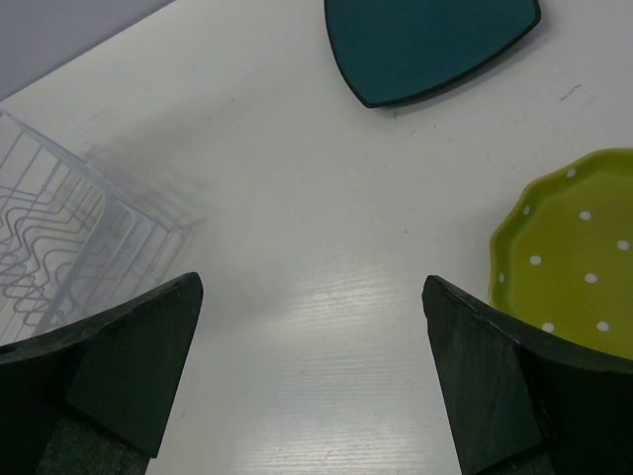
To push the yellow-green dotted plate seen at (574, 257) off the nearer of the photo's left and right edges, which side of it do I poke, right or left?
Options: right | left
left

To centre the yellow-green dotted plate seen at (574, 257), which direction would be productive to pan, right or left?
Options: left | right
right

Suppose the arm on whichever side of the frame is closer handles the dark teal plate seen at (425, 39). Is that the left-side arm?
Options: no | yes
no

